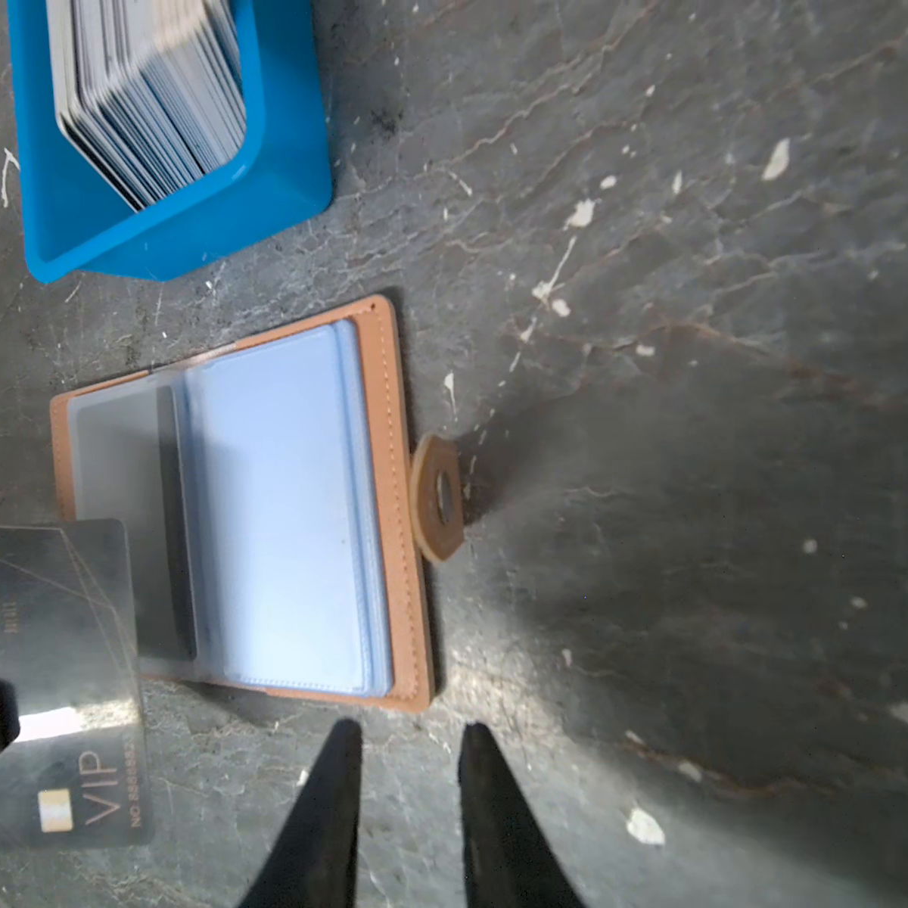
After a horizontal flip of this photo, the black credit card @ x=31, y=597 would be on which side of the gripper: right or left?

right

To move the black credit card @ x=31, y=597 off the picture by the shortest route, should it be slid right or left?

left

